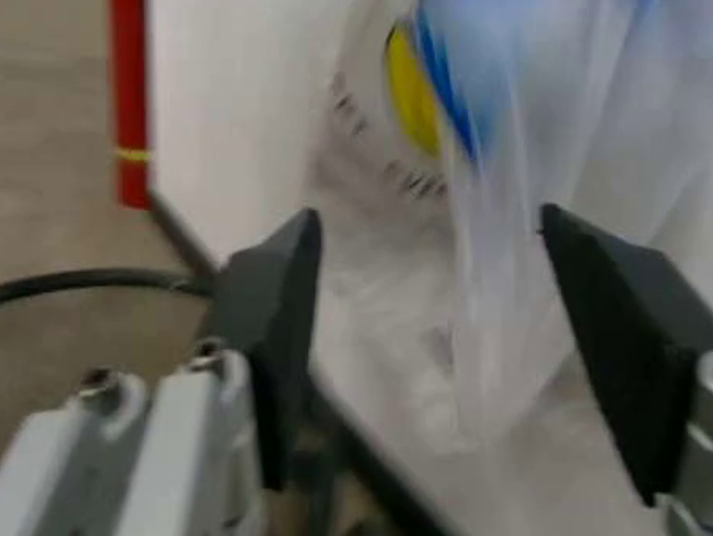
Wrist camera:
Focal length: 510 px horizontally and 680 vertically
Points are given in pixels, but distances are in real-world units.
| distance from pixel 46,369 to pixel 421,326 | 53.1 cm |
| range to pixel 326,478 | 59.2 cm |
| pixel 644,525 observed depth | 35.4 cm |
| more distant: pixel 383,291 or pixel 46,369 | pixel 46,369 |
